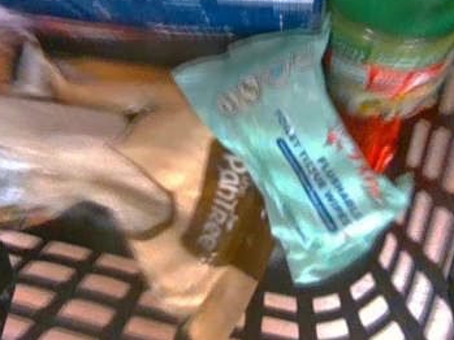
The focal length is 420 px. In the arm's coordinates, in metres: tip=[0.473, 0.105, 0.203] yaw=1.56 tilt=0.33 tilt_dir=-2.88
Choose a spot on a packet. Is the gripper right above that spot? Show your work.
Packet: pixel (51, 140)
Where the gripper would land: (256, 155)
Error right in the picture ~ -0.111 m
Error up in the picture ~ 0.003 m
Picture right, in the arm's axes = (cos(yaw), sin(yaw)) = (cos(1.56), sin(1.56)) = (0.011, 1.000)
Picture up, in the arm's axes = (-sin(yaw), cos(yaw)) = (-1.000, 0.011)
Move = error right * picture right + error up * picture up = -0.111 * (0.011, 1.000) + 0.003 * (-1.000, 0.011) = (-0.004, -0.111) m
New position = tip + move = (0.473, 0.105) + (-0.004, -0.111) = (0.469, -0.006) m
Length of the move = sqrt((-0.004)**2 + (-0.111)**2) = 0.111 m
Lined up (within 0.02 m)? 0.111 >= 0.02, so no
